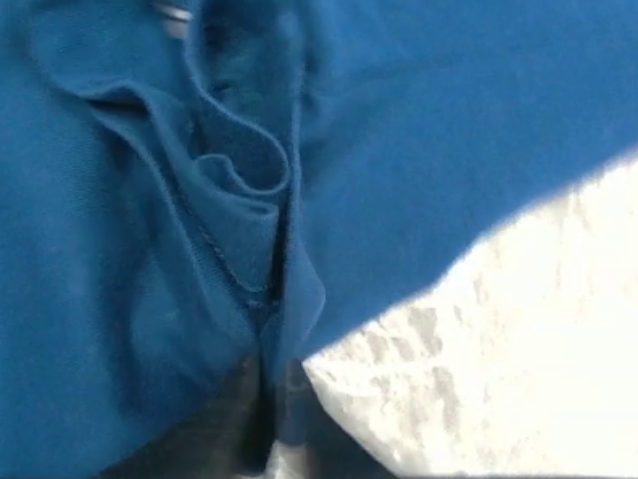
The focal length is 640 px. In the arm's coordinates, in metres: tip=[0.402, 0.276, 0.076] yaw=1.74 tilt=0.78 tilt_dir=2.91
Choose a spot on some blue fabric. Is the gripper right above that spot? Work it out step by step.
Blue fabric: pixel (44, 207)
Where the gripper would land: (241, 346)
Gap right in the image ≈ -0.047 m
Gap up in the image ≈ 0.038 m
Image right, in the arm's axes = (cos(yaw), sin(yaw)) = (cos(1.74), sin(1.74)) = (-0.168, 0.986)
Image up, in the arm's axes = (-sin(yaw), cos(yaw)) = (-0.986, -0.168)
Move = gap right * image right + gap up * image up = -0.047 * (-0.168, 0.986) + 0.038 * (-0.986, -0.168) = (-0.030, -0.053) m
Target = tip + move = (0.402, 0.276) + (-0.030, -0.053) = (0.372, 0.223) m
Distance to move = sqrt((-0.030)^2 + (-0.053)^2) = 0.061 m
Lined up (within 0.02 m)? 0.061 >= 0.02, so no
